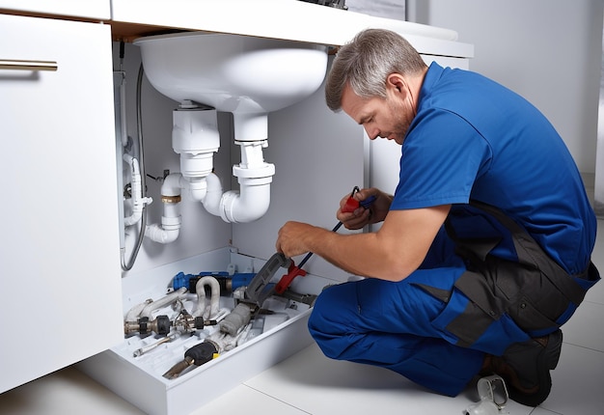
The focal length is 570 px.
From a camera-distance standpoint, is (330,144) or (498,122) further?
(330,144)

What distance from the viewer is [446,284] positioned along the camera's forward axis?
117 cm

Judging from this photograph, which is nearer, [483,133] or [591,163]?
[483,133]

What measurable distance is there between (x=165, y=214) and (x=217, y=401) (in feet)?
2.01

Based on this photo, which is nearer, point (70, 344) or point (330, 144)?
point (70, 344)

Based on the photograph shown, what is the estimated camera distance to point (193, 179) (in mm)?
1513

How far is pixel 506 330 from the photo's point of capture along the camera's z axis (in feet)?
3.72

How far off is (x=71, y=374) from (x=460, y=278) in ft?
2.99

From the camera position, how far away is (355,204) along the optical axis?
1409 mm

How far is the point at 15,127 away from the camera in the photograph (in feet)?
2.64

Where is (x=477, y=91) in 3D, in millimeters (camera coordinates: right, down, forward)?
(319, -212, 1046)

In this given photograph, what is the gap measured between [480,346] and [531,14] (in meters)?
2.23

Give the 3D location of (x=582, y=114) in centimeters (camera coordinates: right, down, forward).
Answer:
(137, -46, 281)

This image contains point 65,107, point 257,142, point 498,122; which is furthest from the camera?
point 257,142

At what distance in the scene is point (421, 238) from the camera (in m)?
1.01

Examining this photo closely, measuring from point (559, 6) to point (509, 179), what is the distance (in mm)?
2114

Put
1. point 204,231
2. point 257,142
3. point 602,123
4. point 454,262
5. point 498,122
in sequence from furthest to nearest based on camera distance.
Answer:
point 602,123, point 204,231, point 257,142, point 454,262, point 498,122

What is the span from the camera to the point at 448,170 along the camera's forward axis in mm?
967

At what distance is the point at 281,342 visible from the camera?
1400mm

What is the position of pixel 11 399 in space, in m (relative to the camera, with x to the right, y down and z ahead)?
(-0.62, 0.41, 1.22)

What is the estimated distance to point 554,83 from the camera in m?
2.85

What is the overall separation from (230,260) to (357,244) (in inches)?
36.8

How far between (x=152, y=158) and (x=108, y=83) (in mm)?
784
